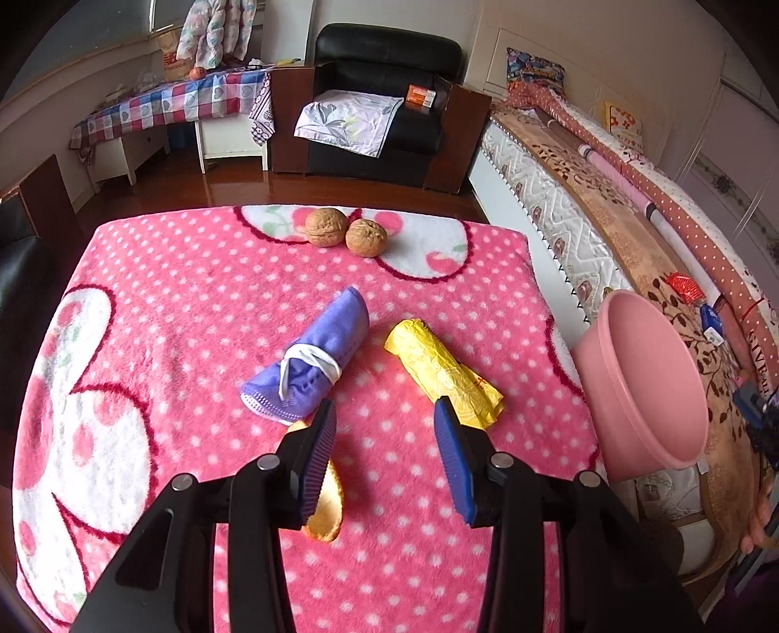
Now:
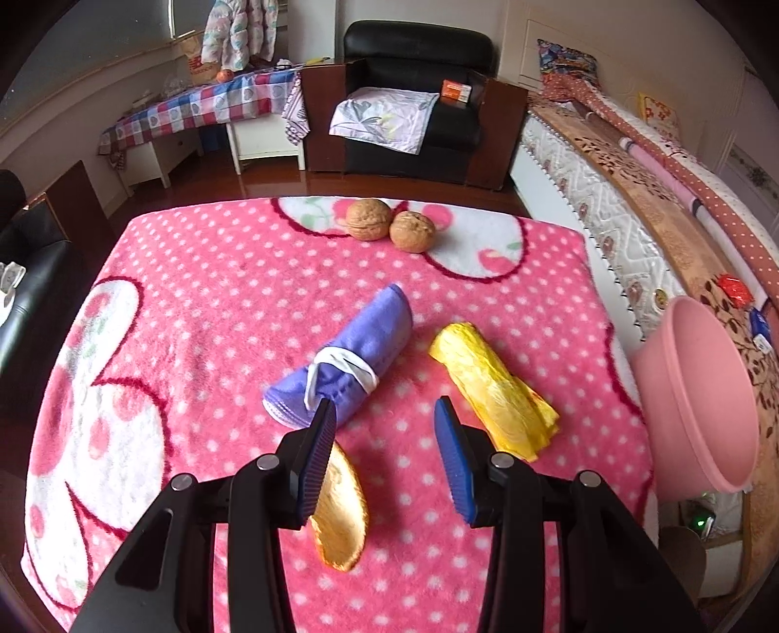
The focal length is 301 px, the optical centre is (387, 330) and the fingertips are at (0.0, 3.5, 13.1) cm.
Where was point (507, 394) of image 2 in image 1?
[455, 379]
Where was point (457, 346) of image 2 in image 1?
[409, 340]
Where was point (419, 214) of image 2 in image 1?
[372, 222]
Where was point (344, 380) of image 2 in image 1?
[312, 372]
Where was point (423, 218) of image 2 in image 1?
[376, 226]
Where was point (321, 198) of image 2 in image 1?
[281, 207]
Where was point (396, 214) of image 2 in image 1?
[350, 222]
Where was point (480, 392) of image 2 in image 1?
[431, 378]
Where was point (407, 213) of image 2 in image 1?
[361, 220]
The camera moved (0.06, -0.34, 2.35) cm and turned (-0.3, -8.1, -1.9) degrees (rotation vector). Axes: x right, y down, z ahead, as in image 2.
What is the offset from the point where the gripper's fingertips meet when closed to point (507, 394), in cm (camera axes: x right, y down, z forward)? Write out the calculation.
Same point in image 1: (455, 379)
Lens distortion: too large to triangulate
Depth by eye ≈ 15.3 cm
Right of the camera ≈ 6.5 cm
Down from the camera ≈ 3.5 cm
From the fingertips = (right, down, depth) - fingertips = (6.5, 3.5, 15.3) - (0.0, 3.5, 13.1) = (6.5, 0.0, 2.2) cm
Between the fingers? no
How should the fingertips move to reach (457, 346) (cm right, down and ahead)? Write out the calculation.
Same point in image 1: (409, 340)
Lens distortion: small
Corrected for the turn = (409, 340) rotated by (0.3, 8.1, 1.9) degrees = (452, 340)
Disparity in y = 340 - 346 = -6 px, too small to triangulate
Depth by eye ≈ 17.3 cm
Right of the camera = (x - centre x) * depth / focal length = (457 - 387) * 17.3 / 301 = 4.0 cm
Down from the camera = (y - centre y) * depth / focal length = (346 - 330) * 17.3 / 301 = 0.9 cm
From the fingertips = (right, down, depth) - fingertips = (4.0, 0.9, 17.3) - (0.0, 3.5, 13.1) = (4.0, -2.6, 4.2) cm
Between the fingers? no
